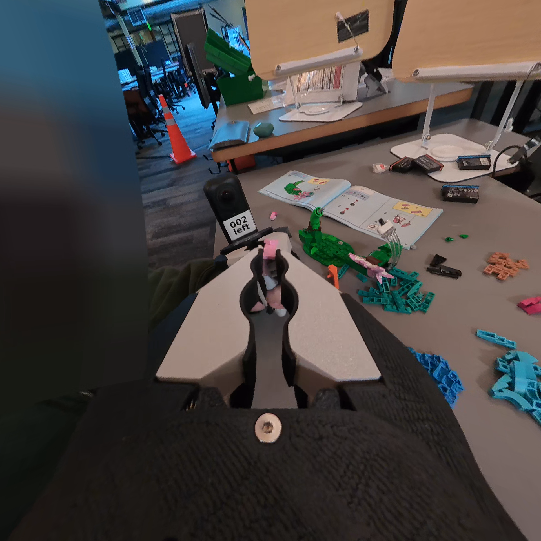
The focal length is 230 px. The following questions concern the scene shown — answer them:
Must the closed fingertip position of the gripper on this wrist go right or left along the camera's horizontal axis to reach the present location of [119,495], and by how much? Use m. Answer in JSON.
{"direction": "left", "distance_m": 0.027}

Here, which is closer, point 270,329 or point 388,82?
point 270,329

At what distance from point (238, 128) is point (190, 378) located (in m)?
0.795

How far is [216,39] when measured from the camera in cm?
100.3

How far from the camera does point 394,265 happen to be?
30.4cm

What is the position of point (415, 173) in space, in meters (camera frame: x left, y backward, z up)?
(-0.328, -0.514, 0.219)

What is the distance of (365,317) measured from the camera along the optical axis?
8.4 cm

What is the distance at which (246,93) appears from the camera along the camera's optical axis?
1.036 m

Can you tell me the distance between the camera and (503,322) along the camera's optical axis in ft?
0.874

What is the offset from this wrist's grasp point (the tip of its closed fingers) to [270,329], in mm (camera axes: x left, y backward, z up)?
(-1, -165, -96)

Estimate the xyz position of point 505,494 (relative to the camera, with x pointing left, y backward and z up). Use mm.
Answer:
(-186, -179, -176)

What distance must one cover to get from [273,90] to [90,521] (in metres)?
1.462

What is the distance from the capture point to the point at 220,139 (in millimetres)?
652

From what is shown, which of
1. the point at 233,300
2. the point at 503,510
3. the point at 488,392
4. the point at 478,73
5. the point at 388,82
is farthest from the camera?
the point at 388,82

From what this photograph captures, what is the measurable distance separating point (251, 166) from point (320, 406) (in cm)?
85.4

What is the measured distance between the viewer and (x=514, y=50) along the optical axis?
1.233 ft

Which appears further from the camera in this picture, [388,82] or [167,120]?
[167,120]

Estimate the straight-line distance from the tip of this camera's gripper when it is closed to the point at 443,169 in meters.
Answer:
0.554

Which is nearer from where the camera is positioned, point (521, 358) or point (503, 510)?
point (503, 510)

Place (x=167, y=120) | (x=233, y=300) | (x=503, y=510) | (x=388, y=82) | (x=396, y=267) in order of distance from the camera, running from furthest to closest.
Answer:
(x=167, y=120) → (x=388, y=82) → (x=396, y=267) → (x=233, y=300) → (x=503, y=510)

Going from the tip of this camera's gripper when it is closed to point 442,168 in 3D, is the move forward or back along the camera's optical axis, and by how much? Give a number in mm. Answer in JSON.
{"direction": "forward", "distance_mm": 348}

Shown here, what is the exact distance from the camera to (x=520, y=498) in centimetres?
17.6

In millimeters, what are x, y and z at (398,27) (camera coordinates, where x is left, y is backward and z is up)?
(-628, -1114, 1191)

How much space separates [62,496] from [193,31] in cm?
226.1

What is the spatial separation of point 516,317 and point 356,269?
0.187 metres

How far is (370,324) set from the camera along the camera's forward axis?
8.1cm

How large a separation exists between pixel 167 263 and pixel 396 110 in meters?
1.522
